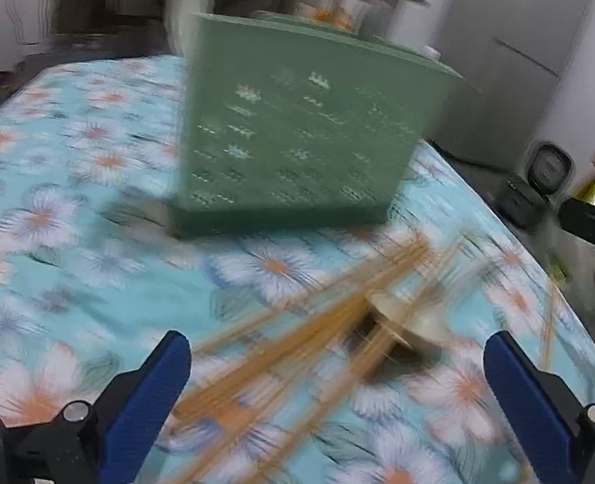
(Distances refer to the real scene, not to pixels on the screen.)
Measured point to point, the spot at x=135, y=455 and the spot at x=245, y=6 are 1.83 m apart.
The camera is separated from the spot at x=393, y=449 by 0.15 m.
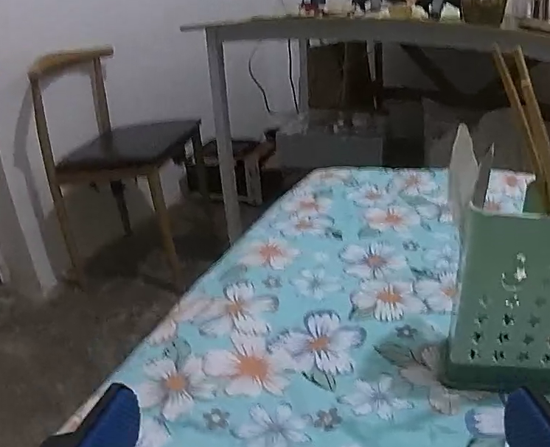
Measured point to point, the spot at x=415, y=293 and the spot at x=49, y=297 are 1.25 m apart.
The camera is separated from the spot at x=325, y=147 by 1.20 m.
